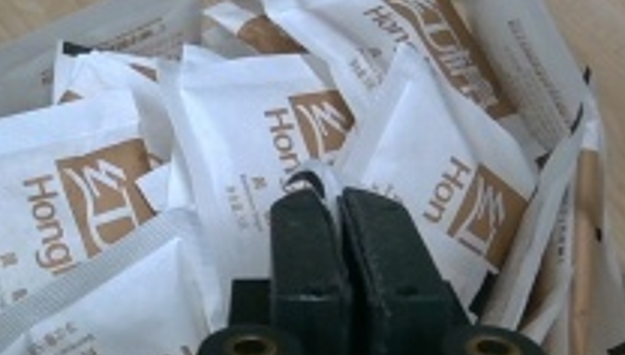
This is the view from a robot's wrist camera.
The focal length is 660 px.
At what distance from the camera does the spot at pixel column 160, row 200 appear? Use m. 0.13 meters
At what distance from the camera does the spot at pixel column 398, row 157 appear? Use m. 0.13 meters
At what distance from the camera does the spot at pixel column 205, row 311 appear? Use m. 0.11 meters
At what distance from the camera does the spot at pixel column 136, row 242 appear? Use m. 0.11 meters
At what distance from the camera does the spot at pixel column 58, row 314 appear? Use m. 0.11 meters
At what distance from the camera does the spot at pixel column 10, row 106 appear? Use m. 0.15 meters
